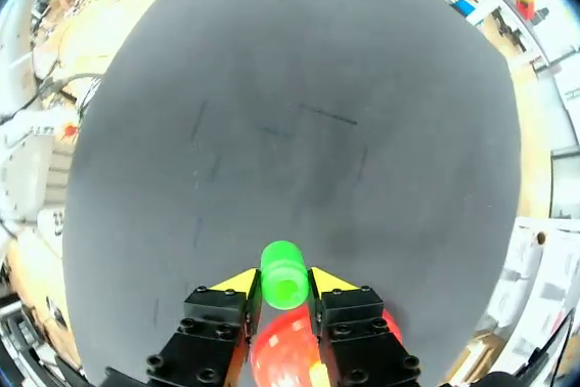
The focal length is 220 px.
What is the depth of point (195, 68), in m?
0.186
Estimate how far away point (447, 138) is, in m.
0.201
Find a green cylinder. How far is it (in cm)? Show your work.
Location: (284, 272)
Opposite edges: (262, 278), (307, 272)
Size in pixels = √((307 - 262)² + (278 - 272)²) = 45 px
Real size ≈ 2.7 cm
Distance = focal length · real size / size in pixels = 220 · 2.7 / 45 = 13.2 cm
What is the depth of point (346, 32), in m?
0.194
